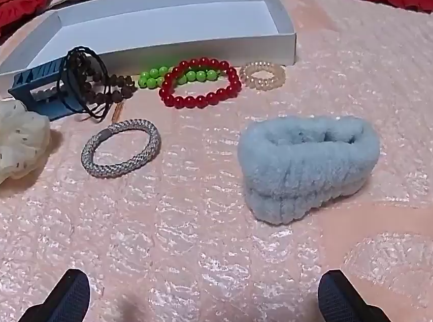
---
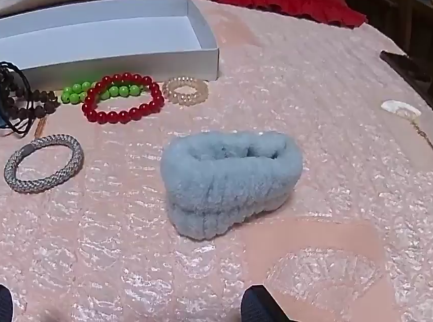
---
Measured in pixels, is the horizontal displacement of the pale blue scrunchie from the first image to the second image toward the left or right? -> left
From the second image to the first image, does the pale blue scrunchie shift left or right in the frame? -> right
